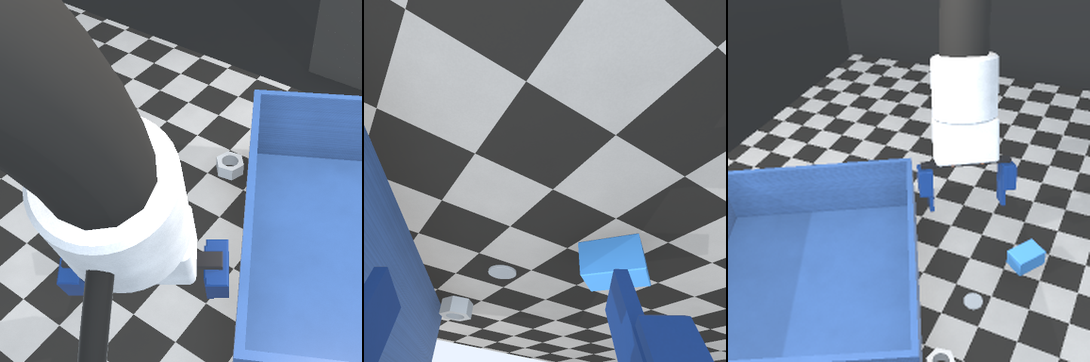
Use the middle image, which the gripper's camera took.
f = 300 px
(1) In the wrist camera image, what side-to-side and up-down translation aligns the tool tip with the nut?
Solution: left: 53 millimeters; down: 140 millimeters
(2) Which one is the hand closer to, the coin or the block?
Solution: the block
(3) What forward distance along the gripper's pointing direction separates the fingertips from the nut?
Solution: 93 millimeters
